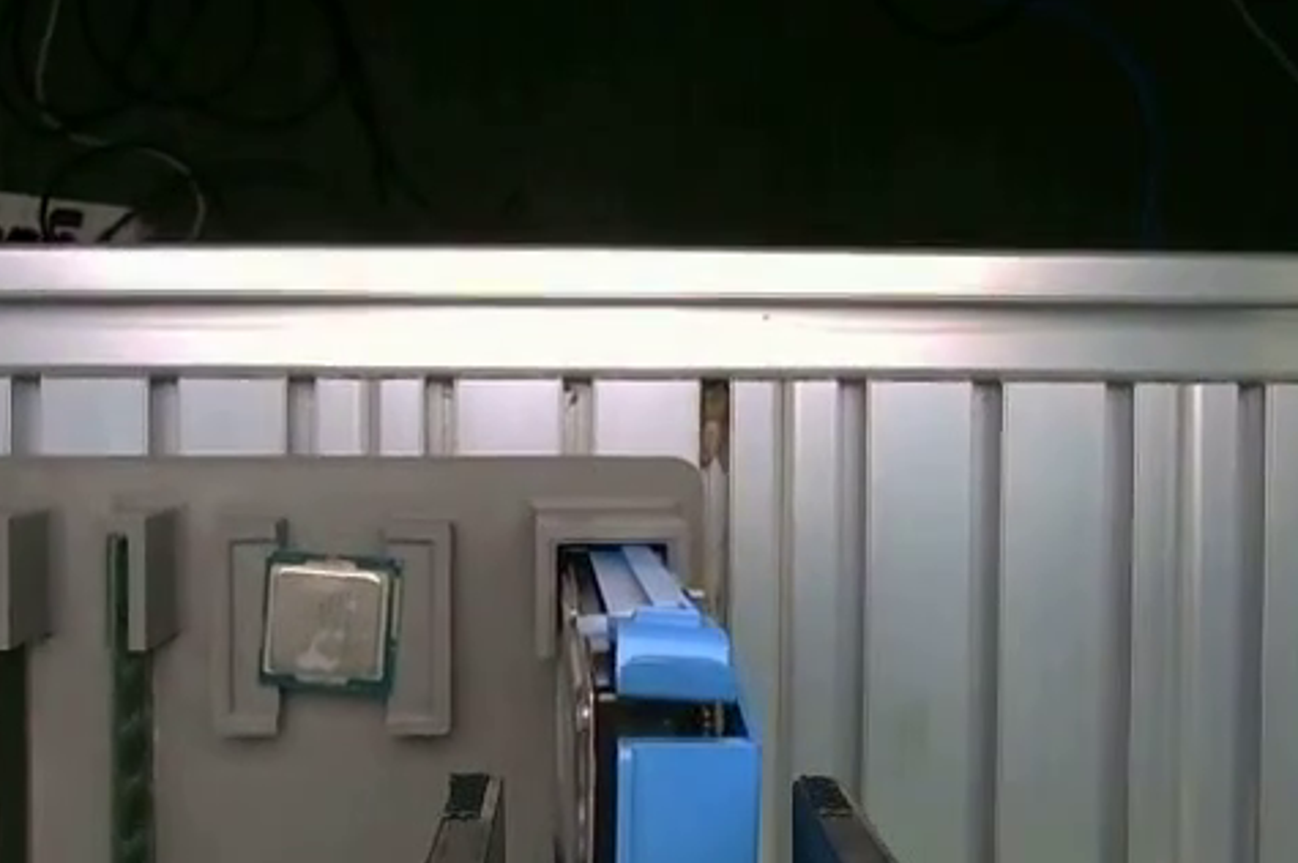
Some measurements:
Moving the disk @ (657, 675) only sideways to close the gap with the square chip @ (329, 624), does it go left or right? left
If the square chip @ (329, 624) is nudged a bit to the right in the camera view, does the horizontal gap between it and the disk @ (657, 675) shrink? yes
If a torch held at the camera lights two identical objects, which ends up lit more weakly, the square chip @ (329, 624) or the disk @ (657, 675)? the square chip
